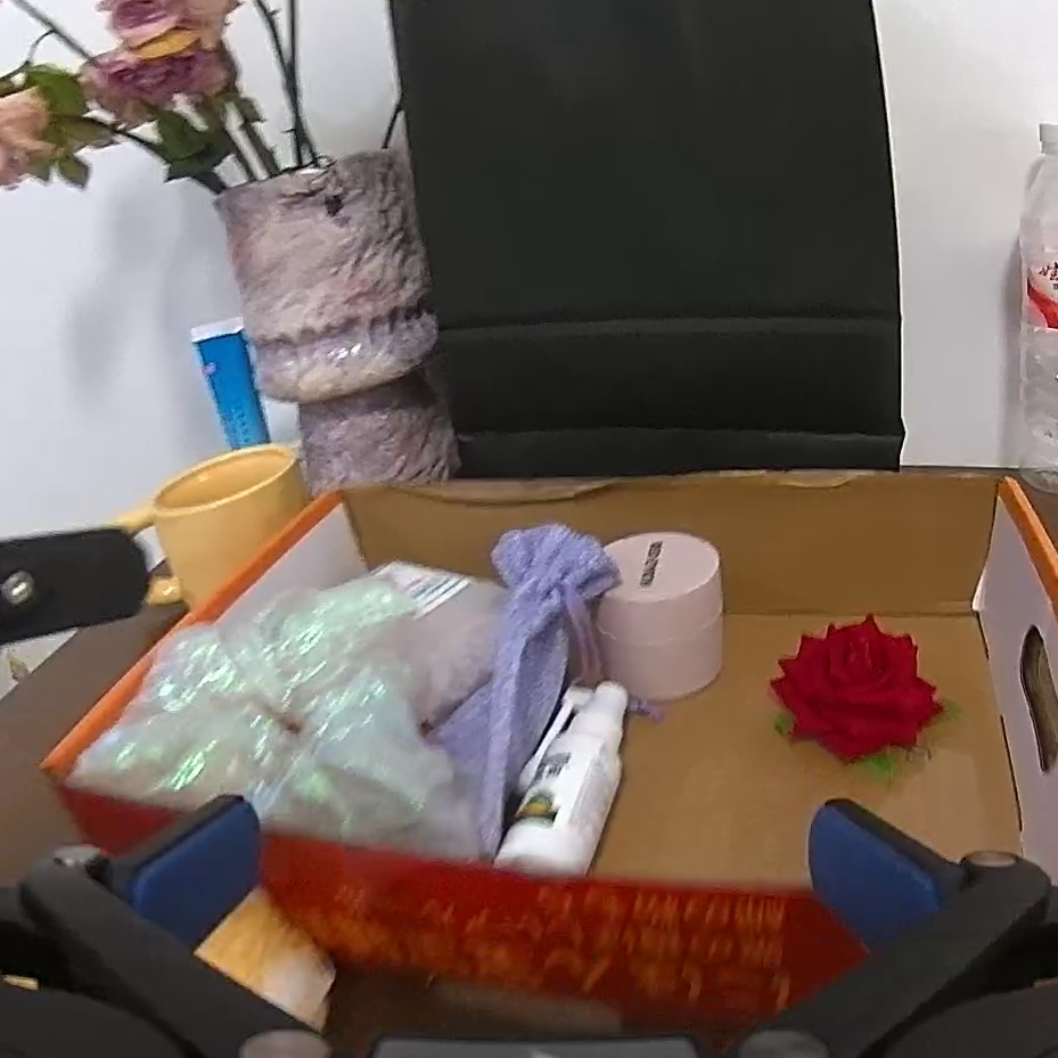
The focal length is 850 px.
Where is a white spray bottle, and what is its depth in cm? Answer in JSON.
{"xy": [566, 786], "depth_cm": 27.0}
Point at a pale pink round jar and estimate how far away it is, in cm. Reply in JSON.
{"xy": [665, 614], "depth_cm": 32.5}
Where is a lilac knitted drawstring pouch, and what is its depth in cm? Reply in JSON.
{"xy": [539, 661], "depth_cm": 30.5}
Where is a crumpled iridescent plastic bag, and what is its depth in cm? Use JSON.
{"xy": [265, 706], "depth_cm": 27.8}
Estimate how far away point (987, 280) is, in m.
0.445
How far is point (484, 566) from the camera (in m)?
0.421
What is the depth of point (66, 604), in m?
0.141
